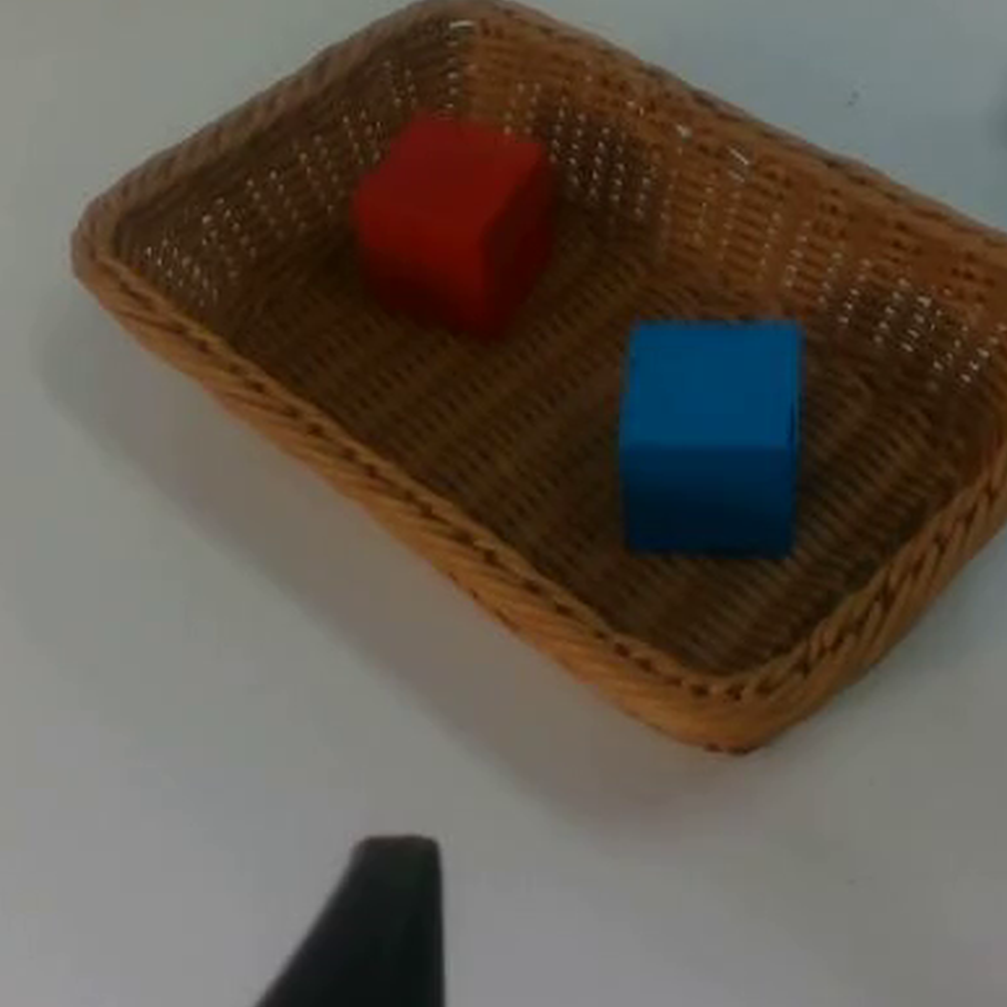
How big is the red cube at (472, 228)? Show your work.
Physical span ≈ 7.2 cm
Edges: (357, 190), (547, 253)
Span in pixels = √((547 - 357)² + (253 - 190)²) = 200 px
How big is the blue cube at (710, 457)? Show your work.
Physical span ≈ 6.8 cm
Edges: (710, 323), (710, 552)
Span in pixels = 552 - 323 = 229 px
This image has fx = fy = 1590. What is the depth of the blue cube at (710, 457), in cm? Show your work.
Distance = focal length · physical span / span in pixels = 1590 · 6.8 / 229 = 47.2 cm
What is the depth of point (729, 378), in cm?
45.9
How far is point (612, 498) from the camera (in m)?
0.50
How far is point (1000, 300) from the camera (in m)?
0.48
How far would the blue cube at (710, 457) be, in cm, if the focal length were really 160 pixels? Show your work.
Distance = focal length · physical span / span in pixels = 160 · 6.8 / 229 = 4.8 cm
